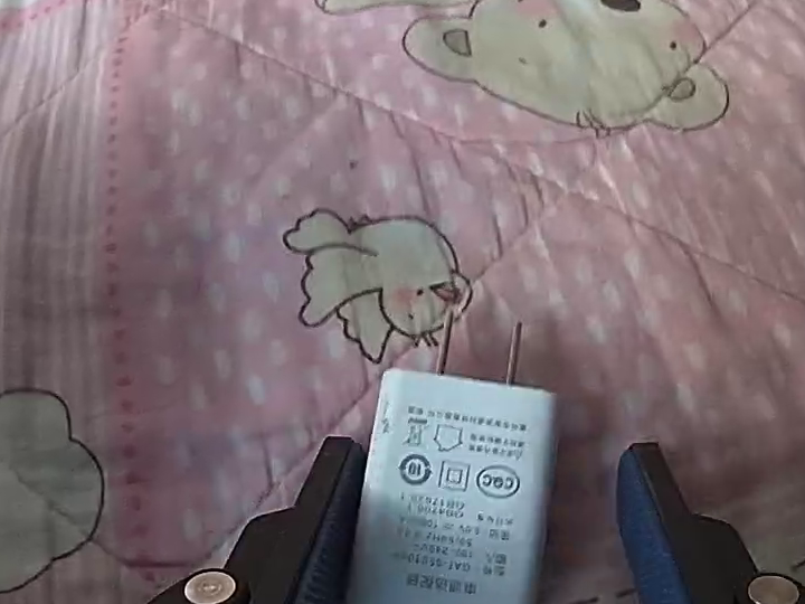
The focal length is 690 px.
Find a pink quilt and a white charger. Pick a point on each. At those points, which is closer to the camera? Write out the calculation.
Pink quilt: pixel (275, 122), depth ≈ 15.8 cm
White charger: pixel (460, 505), depth ≈ 11.0 cm
Compare the depths: 11.0 < 15.8
Closer: white charger
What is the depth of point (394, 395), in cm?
11.7
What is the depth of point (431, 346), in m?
0.136
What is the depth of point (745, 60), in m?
0.185
